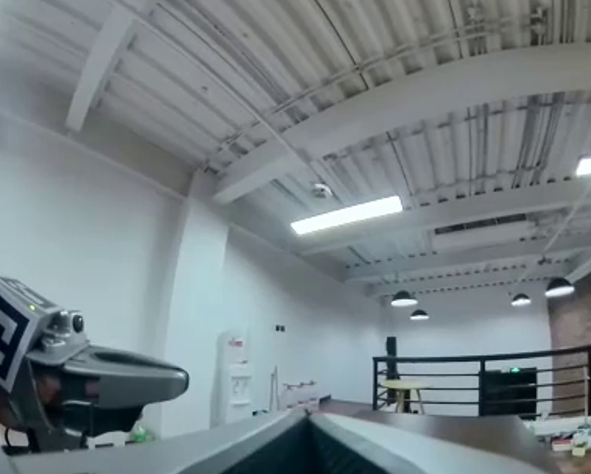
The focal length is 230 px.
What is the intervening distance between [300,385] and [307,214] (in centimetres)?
267.8

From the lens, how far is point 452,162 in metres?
2.352

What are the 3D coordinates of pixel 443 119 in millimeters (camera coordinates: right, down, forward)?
(1312, -1134, 1901)

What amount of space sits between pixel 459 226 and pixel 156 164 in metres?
4.090

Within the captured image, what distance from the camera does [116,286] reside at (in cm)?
186.5

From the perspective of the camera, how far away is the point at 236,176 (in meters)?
2.471

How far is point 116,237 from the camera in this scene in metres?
1.983

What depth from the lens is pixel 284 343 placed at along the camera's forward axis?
335.2cm

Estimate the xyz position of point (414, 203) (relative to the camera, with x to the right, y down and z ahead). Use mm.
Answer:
(1643, -518, 3129)

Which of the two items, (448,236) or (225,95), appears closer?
(225,95)

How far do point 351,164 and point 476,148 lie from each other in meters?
1.355

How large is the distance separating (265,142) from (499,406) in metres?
5.101

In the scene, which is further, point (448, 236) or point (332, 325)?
point (332, 325)

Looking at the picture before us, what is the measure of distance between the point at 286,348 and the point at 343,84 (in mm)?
3383

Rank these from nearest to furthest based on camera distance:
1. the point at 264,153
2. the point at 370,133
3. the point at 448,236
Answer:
the point at 370,133
the point at 264,153
the point at 448,236

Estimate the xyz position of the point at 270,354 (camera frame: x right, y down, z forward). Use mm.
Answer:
(-380, 1677, 3091)

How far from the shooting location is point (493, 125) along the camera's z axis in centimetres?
180.4

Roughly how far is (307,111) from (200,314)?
7.107ft

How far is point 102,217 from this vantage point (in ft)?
6.294

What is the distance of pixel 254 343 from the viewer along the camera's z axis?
2941mm

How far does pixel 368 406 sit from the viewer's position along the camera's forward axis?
12.776 ft

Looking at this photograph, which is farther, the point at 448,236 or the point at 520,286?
the point at 520,286

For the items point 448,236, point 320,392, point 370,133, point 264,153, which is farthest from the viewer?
point 320,392
